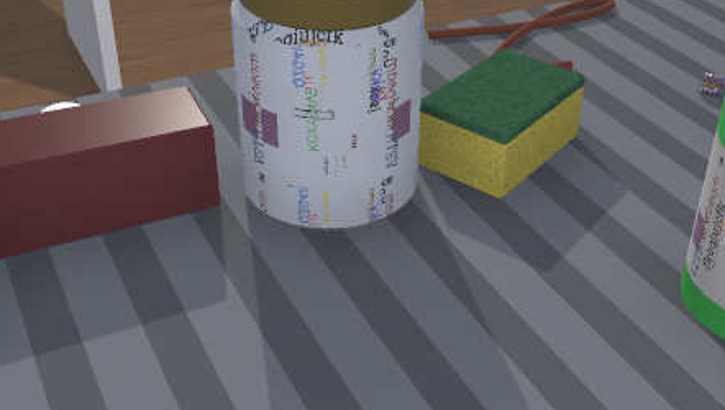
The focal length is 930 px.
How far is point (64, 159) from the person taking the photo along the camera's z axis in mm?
426

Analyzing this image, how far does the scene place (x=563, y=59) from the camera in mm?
614

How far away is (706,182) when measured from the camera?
0.386 meters

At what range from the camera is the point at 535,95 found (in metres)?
0.489

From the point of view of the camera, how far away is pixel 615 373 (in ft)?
1.242

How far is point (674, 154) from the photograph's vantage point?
0.516 metres

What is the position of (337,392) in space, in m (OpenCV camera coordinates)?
(-0.009, 0.073, 0.373)

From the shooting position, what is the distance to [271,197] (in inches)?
17.77

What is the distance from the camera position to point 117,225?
17.94 inches

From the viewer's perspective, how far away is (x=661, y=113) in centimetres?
55.4
